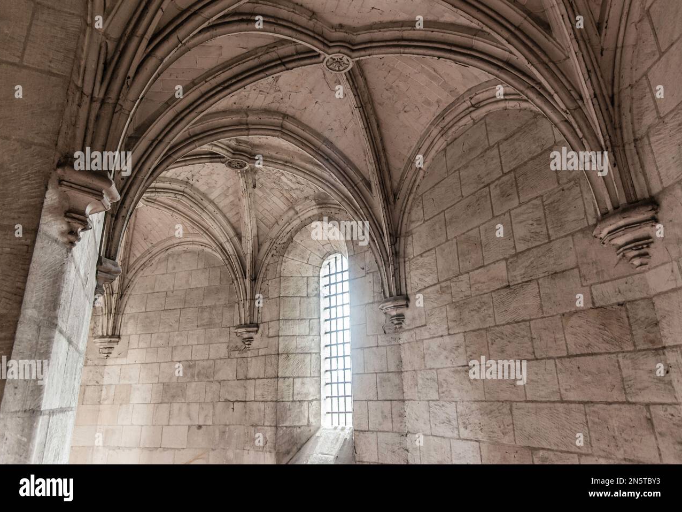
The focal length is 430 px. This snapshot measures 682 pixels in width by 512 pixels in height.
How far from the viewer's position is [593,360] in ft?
13.4

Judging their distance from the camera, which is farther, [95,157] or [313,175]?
[313,175]

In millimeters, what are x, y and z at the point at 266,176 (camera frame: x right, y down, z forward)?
(-1546, -1665, 9027)

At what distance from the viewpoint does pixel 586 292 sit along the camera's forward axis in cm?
425

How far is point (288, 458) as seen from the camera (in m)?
8.54

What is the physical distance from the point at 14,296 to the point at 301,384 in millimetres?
7128

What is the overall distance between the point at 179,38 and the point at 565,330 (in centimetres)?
485

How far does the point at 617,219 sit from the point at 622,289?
0.66m

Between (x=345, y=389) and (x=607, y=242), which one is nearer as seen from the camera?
(x=607, y=242)

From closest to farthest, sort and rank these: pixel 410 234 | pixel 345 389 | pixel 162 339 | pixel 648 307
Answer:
pixel 648 307 → pixel 410 234 → pixel 345 389 → pixel 162 339

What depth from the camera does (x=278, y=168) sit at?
8.37m

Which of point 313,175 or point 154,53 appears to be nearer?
point 154,53

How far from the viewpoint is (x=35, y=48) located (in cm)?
276

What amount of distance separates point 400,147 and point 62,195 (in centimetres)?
518

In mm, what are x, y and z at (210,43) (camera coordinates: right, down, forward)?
(-1651, -2681, 5457)

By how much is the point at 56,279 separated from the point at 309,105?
5.06 m

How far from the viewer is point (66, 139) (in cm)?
294

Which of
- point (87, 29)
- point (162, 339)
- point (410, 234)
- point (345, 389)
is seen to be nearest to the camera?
point (87, 29)

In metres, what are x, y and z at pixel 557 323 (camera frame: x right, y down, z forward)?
(2.24, 0.70, 4.49)

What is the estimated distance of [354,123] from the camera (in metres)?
7.00

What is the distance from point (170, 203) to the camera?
375 inches

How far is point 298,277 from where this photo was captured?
982cm
